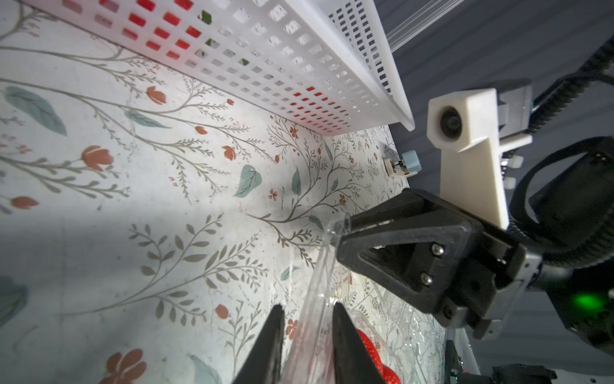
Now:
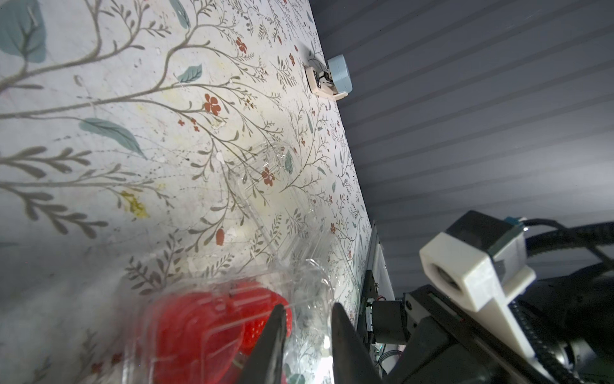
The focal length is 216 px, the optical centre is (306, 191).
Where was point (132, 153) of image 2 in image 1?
[320, 230]
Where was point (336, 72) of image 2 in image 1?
[410, 162]
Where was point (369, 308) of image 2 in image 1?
[454, 378]
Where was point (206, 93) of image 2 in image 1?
[340, 193]
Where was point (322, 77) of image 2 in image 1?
[397, 165]
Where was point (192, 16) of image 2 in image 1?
[333, 153]
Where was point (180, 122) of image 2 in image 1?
[333, 212]
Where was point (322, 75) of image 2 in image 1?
[397, 163]
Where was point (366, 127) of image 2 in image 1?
hidden
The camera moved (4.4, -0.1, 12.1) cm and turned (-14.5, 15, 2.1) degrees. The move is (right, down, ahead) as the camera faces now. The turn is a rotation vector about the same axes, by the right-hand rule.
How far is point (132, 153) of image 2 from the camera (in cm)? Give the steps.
Match in image 1: (320, 230)
Lens distortion: small
With the camera's turn undone = (320, 230) rotated by (14.5, -15, -2.1) degrees = (263, 175)
Parallax in x = 263 − 132 = 131 px
Pixels from centre = 263 − 306 = -43 px
Depth = (focal length × move right − pixels from centre × move ahead) ÷ parallax = (216 × 4.4 − (-43) × 12.1) ÷ 131 = (950.4 − (-520.3)) ÷ 131 = 1470.7 ÷ 131 = 11.2 cm
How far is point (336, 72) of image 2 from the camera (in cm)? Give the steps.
Match in image 1: (410, 162)
Lens distortion: small, but non-square pixels can throw off triangulation
Estimated depth ≈ 35.3 cm
